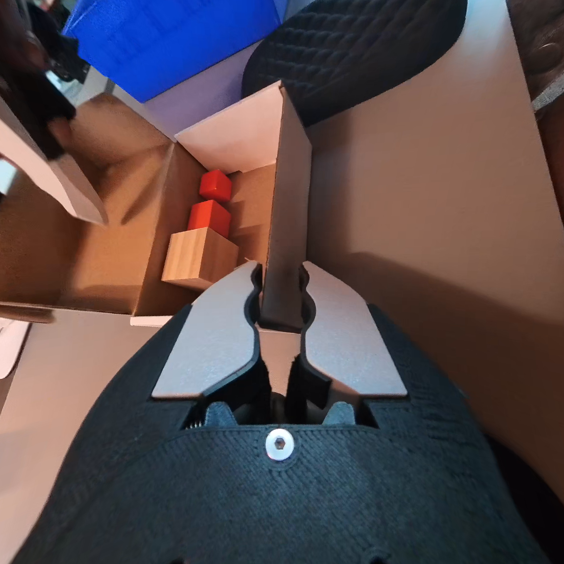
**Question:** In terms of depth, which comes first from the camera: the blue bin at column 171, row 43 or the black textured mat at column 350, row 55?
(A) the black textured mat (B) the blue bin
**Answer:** A

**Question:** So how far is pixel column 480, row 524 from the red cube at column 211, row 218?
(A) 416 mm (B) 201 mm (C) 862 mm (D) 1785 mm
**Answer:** B

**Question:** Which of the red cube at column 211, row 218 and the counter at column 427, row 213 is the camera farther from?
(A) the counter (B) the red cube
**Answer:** B

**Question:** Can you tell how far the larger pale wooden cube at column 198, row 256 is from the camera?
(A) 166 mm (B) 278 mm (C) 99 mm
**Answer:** A

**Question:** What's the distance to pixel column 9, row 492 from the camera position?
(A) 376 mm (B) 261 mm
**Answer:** B

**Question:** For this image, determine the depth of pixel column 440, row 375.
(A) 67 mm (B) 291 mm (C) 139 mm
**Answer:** A

